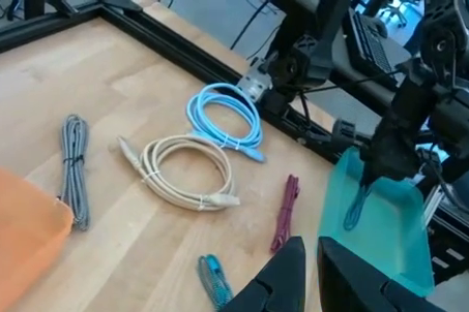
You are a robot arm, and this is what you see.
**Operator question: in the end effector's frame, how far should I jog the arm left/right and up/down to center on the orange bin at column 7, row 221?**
Left: 11.2 inches, down: 3.6 inches

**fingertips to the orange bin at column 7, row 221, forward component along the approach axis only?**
8.2 inches

